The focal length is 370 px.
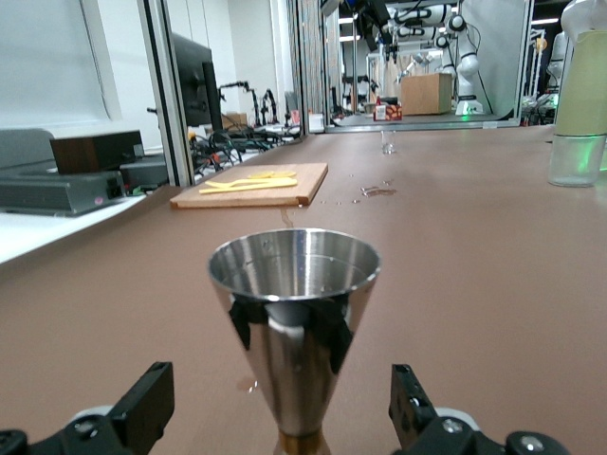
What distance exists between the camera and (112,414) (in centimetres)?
11.4

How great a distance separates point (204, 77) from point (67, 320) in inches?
50.31

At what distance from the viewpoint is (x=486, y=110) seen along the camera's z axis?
276.3 cm

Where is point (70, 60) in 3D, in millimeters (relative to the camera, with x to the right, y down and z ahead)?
(-1678, -1220, 2588)

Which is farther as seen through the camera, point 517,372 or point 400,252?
point 400,252

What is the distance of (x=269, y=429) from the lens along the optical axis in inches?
7.41

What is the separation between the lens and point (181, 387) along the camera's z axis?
8.72 inches

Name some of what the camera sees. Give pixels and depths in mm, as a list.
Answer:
- small cone-shaped steel measuring cup [294,283]: 164 mm

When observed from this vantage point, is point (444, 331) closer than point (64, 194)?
Yes

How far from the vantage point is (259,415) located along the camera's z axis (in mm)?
198

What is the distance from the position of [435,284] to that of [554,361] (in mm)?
112

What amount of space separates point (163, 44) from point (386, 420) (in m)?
0.713

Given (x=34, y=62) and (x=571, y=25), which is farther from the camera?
(x=34, y=62)

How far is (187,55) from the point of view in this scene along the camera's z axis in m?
1.306

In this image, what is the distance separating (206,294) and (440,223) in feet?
1.010

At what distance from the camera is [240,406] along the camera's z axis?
0.205 m

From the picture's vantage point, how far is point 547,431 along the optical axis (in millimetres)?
177

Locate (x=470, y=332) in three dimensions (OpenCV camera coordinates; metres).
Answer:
(0.115, 0.070, 0.256)
